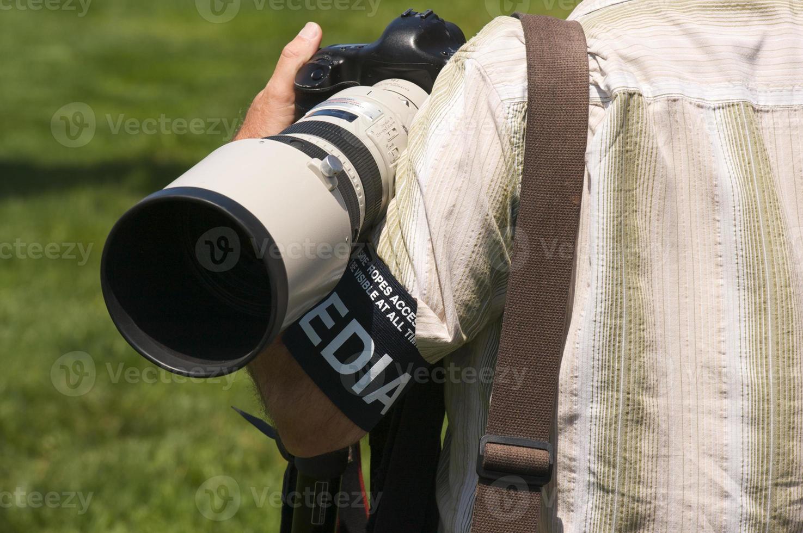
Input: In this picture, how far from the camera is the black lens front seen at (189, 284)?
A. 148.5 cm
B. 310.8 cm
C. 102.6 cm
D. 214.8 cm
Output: C
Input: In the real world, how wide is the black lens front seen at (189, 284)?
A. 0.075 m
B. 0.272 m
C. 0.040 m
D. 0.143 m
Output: D
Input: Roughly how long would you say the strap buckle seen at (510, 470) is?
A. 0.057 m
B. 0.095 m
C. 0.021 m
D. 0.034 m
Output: A
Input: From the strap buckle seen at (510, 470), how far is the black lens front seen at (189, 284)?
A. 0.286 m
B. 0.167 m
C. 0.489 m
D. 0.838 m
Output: A
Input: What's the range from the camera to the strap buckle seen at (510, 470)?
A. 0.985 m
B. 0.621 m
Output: A
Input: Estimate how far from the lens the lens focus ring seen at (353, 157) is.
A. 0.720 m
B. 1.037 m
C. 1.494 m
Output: B
